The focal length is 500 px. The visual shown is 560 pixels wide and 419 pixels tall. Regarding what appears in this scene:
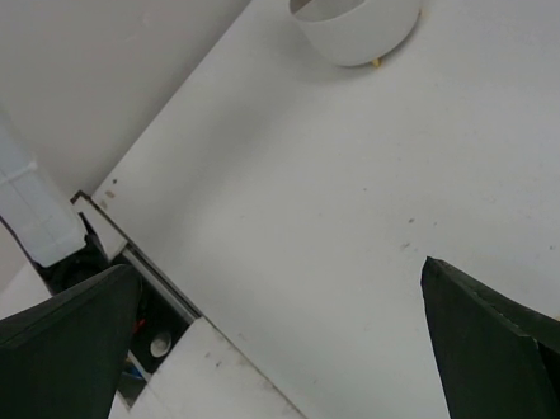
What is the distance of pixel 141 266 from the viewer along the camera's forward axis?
0.672 m

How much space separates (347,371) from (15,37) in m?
0.637

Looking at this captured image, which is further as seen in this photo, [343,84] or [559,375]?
[343,84]

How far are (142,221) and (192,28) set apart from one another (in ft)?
1.185

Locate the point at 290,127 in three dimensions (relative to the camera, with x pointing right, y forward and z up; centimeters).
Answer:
(1.3, 65.5, 10.7)

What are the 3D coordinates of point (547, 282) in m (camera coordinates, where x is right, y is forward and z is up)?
(0.213, 0.390, -0.058)

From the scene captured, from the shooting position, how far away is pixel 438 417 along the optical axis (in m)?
0.385

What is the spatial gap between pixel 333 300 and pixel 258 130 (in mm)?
292

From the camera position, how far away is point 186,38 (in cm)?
86.8

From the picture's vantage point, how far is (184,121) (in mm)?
802

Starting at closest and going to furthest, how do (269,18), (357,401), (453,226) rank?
(357,401) → (453,226) → (269,18)

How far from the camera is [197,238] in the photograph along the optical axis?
0.644 metres

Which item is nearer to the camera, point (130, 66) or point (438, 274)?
point (438, 274)

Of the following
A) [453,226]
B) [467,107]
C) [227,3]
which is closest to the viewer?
[453,226]

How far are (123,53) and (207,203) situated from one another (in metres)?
0.324

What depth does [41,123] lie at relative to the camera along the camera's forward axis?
0.774 meters

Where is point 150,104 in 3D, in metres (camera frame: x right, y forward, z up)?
(-0.223, 0.872, 0.181)

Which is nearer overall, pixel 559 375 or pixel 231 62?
pixel 559 375

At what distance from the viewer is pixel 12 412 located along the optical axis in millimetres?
85

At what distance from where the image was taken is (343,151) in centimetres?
58.2

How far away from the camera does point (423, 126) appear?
0.537 metres

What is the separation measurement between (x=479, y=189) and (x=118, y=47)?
608 millimetres

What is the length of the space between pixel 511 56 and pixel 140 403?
0.549 metres
